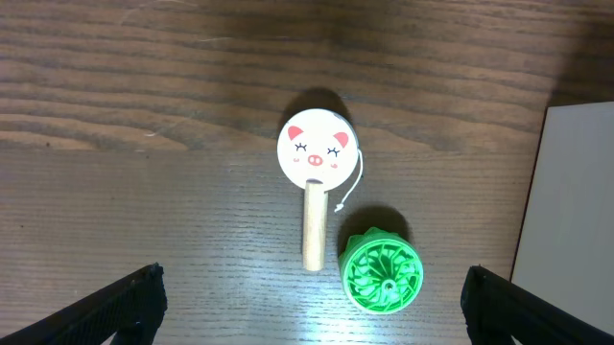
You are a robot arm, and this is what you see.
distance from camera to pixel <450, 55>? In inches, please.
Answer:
7.9 inches
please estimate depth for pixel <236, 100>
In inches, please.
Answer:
7.9 inches
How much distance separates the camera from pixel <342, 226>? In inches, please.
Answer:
8.4 inches
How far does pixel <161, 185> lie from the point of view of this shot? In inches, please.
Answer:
8.2 inches
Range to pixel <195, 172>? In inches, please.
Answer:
8.1 inches
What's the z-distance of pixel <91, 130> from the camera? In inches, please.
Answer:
7.9 inches
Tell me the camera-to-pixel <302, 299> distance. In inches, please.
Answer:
8.7 inches
